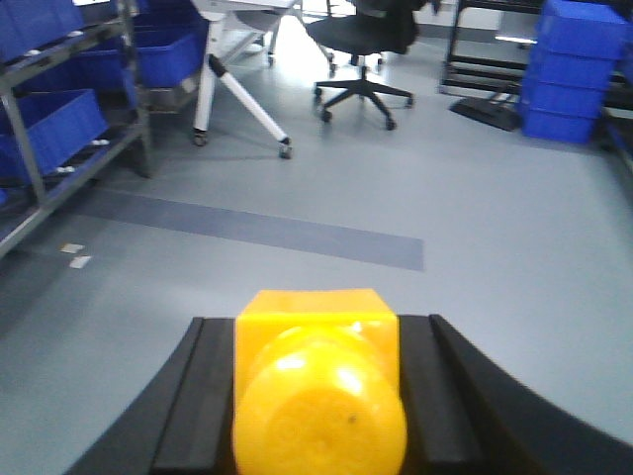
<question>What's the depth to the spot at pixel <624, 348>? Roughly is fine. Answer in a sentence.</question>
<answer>The camera is 1.5 m from the spot at pixel <624, 348>.</answer>
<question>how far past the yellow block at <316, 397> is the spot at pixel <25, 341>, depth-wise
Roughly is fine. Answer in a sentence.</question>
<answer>The gap is 1.3 m.</answer>
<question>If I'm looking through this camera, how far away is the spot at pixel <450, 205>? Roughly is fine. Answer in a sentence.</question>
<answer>Its depth is about 2.2 m.</answer>
